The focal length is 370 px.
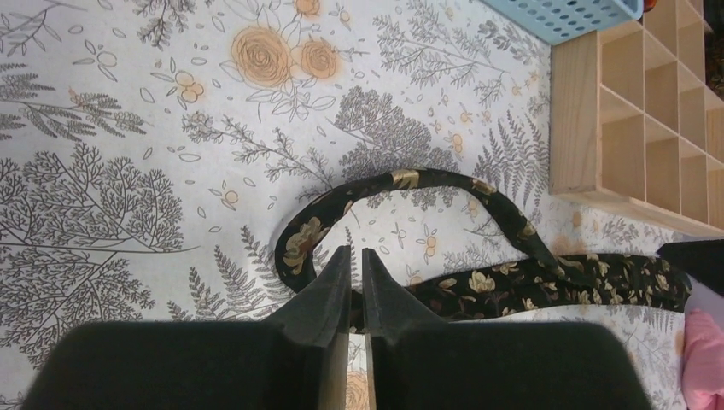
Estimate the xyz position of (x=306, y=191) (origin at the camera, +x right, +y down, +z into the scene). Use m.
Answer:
(-0.039, -0.012, 0.245)

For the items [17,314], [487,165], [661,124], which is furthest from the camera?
[661,124]

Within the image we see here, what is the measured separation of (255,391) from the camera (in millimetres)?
40

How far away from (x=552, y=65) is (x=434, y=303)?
314 millimetres

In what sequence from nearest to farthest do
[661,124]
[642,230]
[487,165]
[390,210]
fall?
[390,210]
[487,165]
[661,124]
[642,230]

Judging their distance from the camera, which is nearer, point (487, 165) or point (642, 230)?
point (487, 165)

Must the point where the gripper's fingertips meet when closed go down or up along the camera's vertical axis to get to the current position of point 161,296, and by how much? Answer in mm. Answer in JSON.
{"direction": "down", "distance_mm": 29}

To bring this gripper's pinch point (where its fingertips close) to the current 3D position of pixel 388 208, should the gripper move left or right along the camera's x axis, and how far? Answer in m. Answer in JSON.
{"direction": "right", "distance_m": 0.021}

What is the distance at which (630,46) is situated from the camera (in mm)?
451

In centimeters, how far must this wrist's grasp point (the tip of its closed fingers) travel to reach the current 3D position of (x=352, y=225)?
11.4

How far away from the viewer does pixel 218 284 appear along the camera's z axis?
21.2 cm

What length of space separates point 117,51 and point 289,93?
9.5 centimetres

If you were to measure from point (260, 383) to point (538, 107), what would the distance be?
1.415 ft

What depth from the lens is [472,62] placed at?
1.130 ft

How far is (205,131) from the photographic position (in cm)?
21.3

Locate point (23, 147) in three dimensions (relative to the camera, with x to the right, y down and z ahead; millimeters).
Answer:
(-158, -29, 169)

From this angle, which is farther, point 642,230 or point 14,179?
point 642,230

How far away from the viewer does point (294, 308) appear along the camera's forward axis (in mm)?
85

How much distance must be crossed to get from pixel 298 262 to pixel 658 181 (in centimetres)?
52.6

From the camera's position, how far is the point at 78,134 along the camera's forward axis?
180mm

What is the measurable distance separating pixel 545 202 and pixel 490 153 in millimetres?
101

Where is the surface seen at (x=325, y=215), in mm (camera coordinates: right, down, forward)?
(-24, 4, 232)

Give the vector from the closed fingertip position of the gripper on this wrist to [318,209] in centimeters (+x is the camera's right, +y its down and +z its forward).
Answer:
(-2.6, -1.8, 8.1)

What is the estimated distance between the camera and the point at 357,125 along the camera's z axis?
0.270 metres

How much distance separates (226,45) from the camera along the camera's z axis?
0.728 ft

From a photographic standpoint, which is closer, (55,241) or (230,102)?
(55,241)

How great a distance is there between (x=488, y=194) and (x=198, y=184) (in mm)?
235
